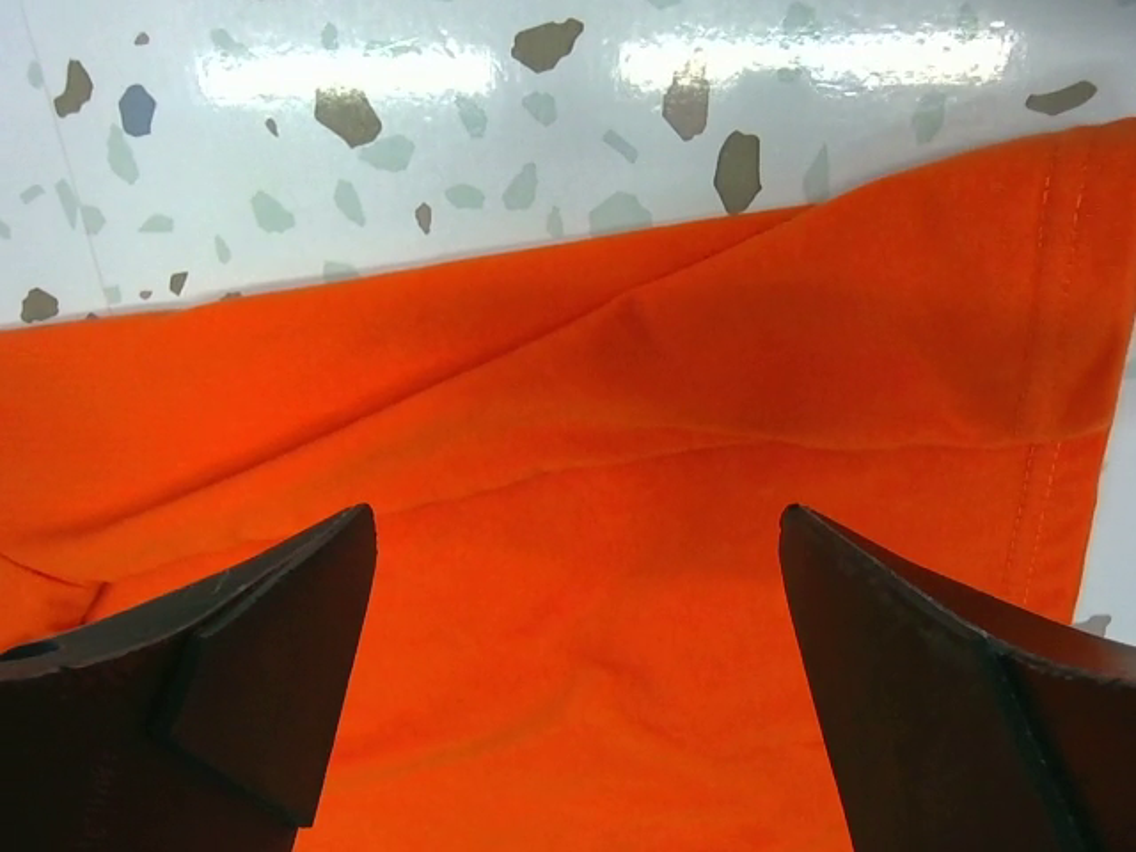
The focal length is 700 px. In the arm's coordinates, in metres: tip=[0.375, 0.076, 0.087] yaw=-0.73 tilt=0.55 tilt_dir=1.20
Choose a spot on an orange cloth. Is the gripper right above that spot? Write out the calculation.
Orange cloth: pixel (577, 430)
Going straight down, the gripper lands at: (626, 418)
Error right in the picture ≈ -0.015 m
Error up in the picture ≈ -0.004 m
Picture right, in the arm's axes = (cos(yaw), sin(yaw)) = (cos(-0.73), sin(-0.73)) = (0.745, -0.667)
Picture up, in the arm's axes = (-sin(yaw), cos(yaw)) = (0.667, 0.745)
Move = error right · picture right + error up · picture up = -0.015 · (0.745, -0.667) + (-0.004) · (0.667, 0.745) = (-0.014, 0.007) m
Target = tip + move = (0.375, 0.076) + (-0.014, 0.007) = (0.361, 0.083) m
Distance to move = √((-0.014)² + 0.007²) = 0.016 m
Lined up (within 0.02 m)? 0.016 < 0.02, so yes
